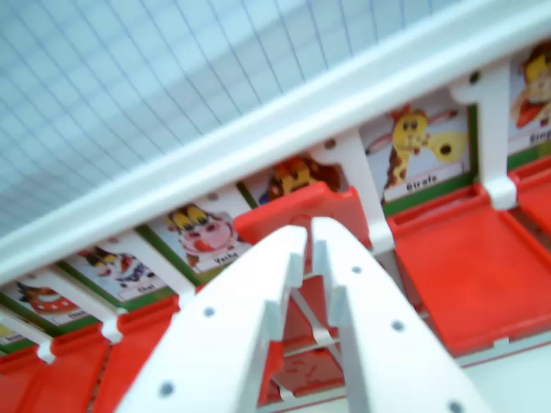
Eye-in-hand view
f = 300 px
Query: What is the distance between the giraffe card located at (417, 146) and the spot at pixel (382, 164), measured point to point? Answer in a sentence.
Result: In the real scene, the giraffe card located at (417, 146) and the spot at pixel (382, 164) are separated by 0.4 in, point to point.
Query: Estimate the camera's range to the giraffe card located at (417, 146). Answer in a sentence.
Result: The camera sees the giraffe card located at (417, 146) at a depth of 2.9 in.
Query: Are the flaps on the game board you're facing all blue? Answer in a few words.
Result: No, they're red.
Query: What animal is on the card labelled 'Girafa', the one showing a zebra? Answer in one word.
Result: Giraffe
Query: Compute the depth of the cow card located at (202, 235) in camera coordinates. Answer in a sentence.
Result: Relative to the camera, the cow card located at (202, 235) sits at a depth of 3.5 in.
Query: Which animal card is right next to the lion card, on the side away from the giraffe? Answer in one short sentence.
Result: The cow card is next to the lion card on that side.
